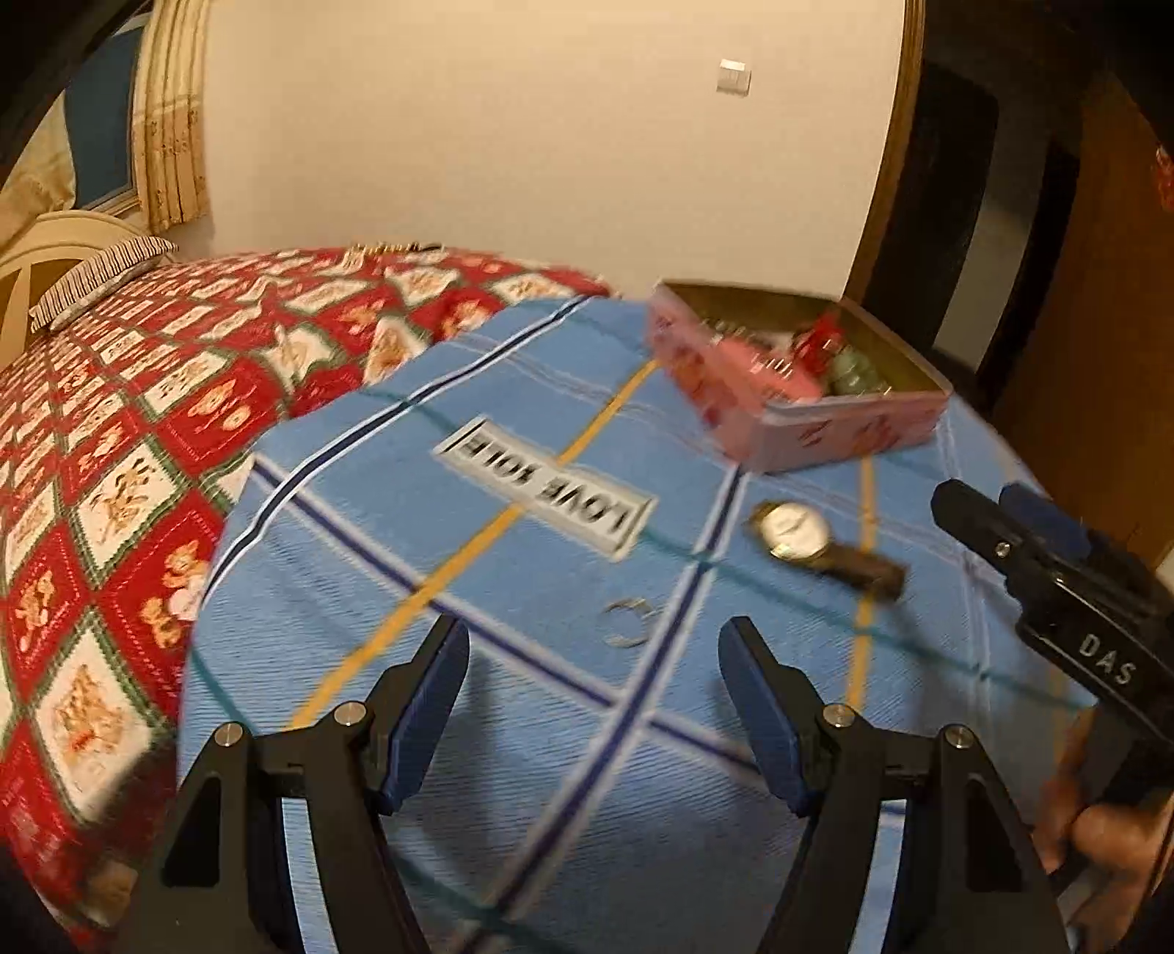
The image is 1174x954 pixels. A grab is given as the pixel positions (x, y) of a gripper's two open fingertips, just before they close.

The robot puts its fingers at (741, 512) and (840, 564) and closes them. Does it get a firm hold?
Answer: No

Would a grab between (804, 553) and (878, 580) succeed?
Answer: No

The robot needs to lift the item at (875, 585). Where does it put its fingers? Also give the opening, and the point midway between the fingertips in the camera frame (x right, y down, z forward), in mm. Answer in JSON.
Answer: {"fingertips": [[840, 521], [841, 616]], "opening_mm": 60, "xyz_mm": [115, 27, 184]}

